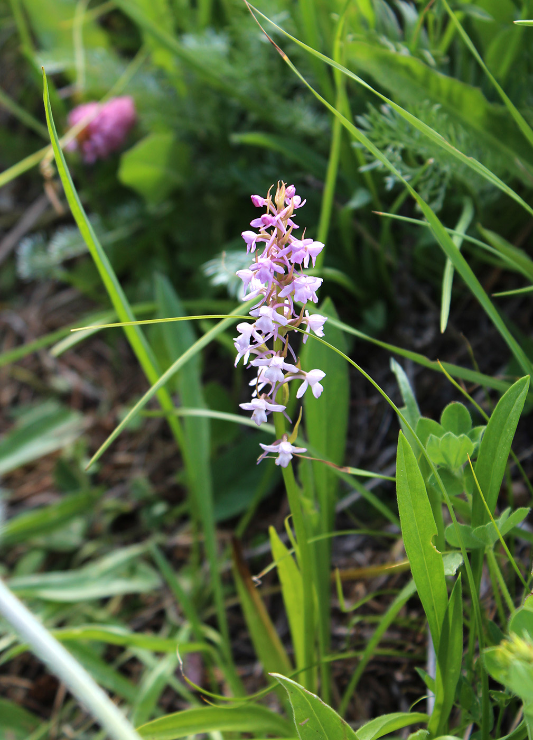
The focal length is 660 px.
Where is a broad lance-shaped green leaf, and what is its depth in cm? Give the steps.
Location: (420, 538)
Endpoints: (401, 431), (438, 647)
Size in pixels = sqrt((438 - 401)^2 + (647 - 431)^2) = 219 px
Actual size: about 6.6 cm
Distance from the camera = focal length * actual size / size in pixels = 660 * 6.6 / 219 = 19.9 cm
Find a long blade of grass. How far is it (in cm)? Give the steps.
Location: (145, 361)
Endpoints: (43, 68), (238, 685)
Size in pixels = sqrt((238 - 43)^2 + (685 - 68)^2) = 647 px
Actual size: about 26.4 cm
Distance from the camera = focal length * actual size / size in pixels = 660 * 26.4 / 647 = 26.9 cm
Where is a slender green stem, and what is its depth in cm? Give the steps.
Location: (301, 560)
Endpoints: (281, 388), (312, 688)
Size in pixels = sqrt((312 - 281)^2 + (688 - 388)^2) = 302 px
Actual size: about 10.2 cm
Distance from the camera = focal length * actual size / size in pixels = 660 * 10.2 / 302 = 22.3 cm
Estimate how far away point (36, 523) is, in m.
0.379
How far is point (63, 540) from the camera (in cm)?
39.3
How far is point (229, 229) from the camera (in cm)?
41.8
